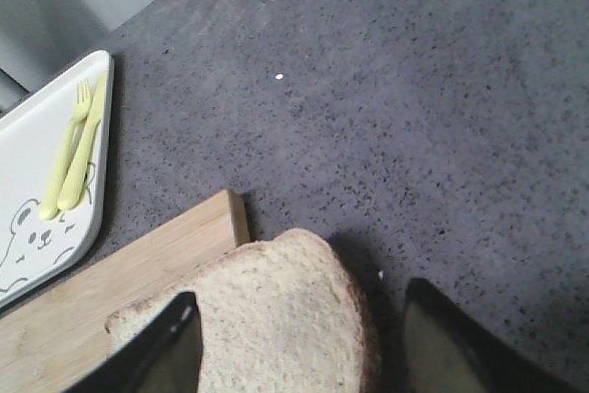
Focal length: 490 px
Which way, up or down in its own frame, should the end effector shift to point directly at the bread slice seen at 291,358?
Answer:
Down
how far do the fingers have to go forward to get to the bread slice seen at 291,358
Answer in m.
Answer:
0.067 meters
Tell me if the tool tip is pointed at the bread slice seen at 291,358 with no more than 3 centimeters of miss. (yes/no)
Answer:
No
